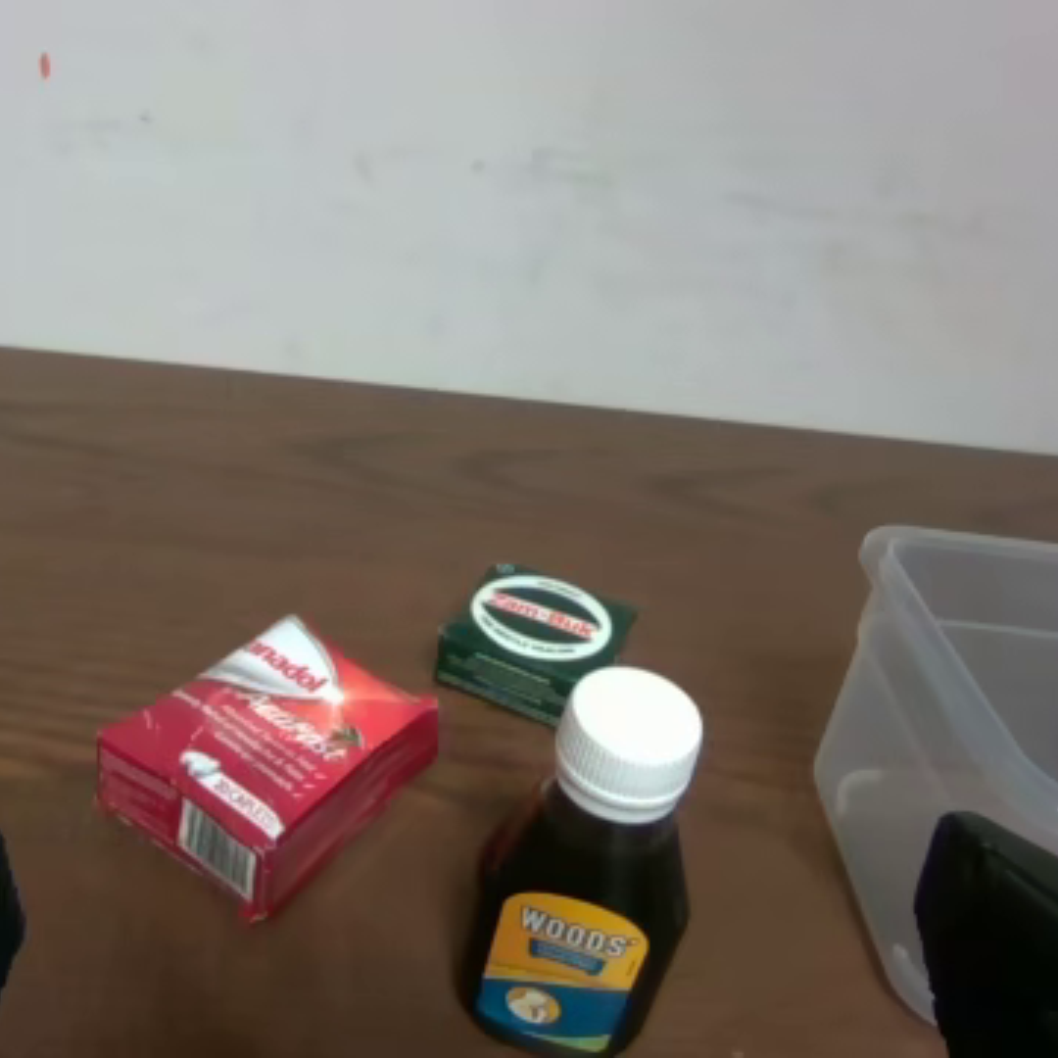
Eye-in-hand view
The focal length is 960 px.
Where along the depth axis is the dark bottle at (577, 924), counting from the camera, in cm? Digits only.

22.2

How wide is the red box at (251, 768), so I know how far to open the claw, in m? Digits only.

0.082

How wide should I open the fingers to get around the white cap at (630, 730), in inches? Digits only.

1.1

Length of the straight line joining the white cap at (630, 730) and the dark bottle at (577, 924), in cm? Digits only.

5.3

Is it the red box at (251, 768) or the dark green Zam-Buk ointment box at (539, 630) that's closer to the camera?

red box

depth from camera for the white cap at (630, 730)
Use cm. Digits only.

20.4

